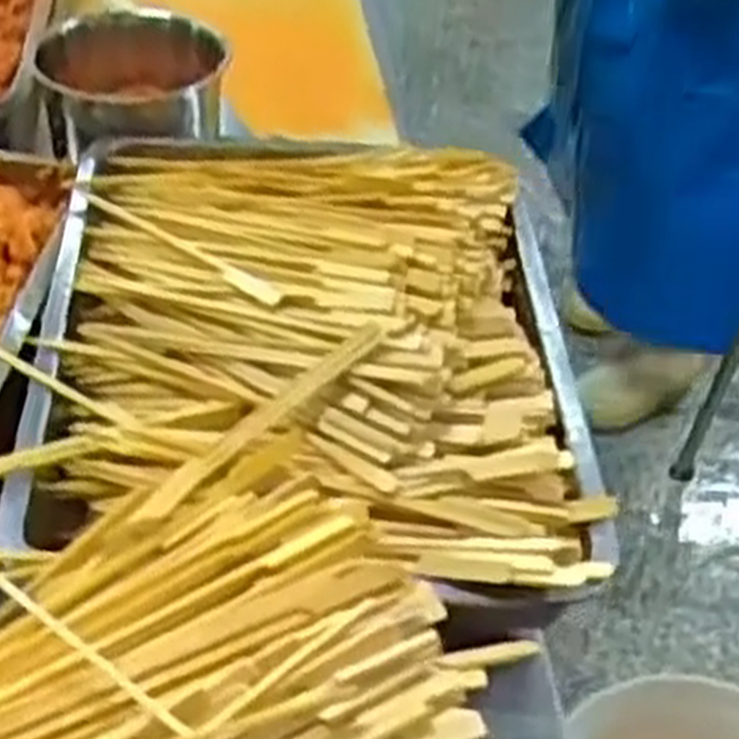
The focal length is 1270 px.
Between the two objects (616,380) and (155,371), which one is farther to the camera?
(616,380)

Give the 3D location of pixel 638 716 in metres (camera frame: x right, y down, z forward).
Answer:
(0.254, 0.326, 1.216)

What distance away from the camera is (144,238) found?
742 mm

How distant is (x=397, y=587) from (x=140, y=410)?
0.707ft

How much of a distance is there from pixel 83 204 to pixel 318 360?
237 millimetres

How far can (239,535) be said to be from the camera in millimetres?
548

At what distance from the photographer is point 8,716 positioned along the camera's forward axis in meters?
0.49

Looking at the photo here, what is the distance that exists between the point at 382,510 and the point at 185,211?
26.5 cm

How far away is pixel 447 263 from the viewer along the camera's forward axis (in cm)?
70.5

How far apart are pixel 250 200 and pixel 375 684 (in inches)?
14.98

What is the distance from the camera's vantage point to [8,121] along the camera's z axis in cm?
92.7

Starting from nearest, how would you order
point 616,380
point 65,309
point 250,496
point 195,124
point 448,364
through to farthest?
point 250,496
point 448,364
point 65,309
point 195,124
point 616,380

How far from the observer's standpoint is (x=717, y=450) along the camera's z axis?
2.02m

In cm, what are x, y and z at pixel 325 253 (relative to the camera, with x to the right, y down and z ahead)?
(-2.4, -6.4, 69.5)

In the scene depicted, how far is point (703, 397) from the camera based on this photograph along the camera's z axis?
2.00m

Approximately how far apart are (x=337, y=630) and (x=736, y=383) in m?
1.63

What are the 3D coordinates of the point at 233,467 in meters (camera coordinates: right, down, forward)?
(-0.065, 0.047, 0.608)

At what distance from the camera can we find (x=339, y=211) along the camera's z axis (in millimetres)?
745

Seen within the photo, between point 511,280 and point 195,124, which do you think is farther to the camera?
point 195,124

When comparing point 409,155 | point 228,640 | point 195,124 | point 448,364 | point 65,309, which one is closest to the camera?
point 228,640

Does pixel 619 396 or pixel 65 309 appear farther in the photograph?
pixel 619 396

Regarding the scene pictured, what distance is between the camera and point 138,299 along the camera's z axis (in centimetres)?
70.0

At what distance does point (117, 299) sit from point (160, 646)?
10.02 inches
